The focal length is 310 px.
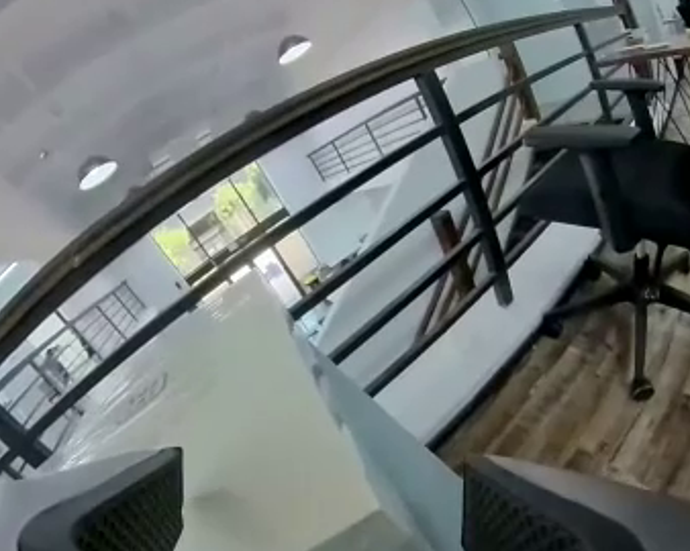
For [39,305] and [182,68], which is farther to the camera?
[182,68]

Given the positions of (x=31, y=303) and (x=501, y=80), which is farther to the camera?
(x=501, y=80)

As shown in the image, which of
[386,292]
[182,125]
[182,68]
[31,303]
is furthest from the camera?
[182,125]

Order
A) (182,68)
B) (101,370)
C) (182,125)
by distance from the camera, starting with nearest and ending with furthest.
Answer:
(101,370), (182,68), (182,125)

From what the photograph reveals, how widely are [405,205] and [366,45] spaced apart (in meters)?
3.458

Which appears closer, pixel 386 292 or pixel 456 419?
pixel 456 419

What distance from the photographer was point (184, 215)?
19.791ft

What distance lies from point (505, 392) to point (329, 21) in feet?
17.470

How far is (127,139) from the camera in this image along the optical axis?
409.9cm

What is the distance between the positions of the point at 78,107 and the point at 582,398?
5220mm

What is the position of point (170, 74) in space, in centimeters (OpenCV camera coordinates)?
(-242.8, -296.3, 366.6)

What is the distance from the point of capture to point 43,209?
3.662 m

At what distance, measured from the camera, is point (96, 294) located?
14.693 feet

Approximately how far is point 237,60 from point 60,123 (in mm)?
2830

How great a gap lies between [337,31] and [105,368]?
5437 mm

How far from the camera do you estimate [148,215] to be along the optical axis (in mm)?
505

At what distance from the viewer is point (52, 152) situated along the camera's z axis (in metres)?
3.053

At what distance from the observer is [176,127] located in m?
4.747

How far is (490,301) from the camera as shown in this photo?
1.126m

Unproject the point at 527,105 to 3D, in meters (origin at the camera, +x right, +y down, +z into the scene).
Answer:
(2.053, -1.927, 3.038)

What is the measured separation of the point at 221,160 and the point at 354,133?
18.790ft

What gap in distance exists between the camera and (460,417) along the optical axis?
0.857m

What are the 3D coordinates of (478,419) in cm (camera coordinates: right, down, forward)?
(42.5, 44.0, 86.8)
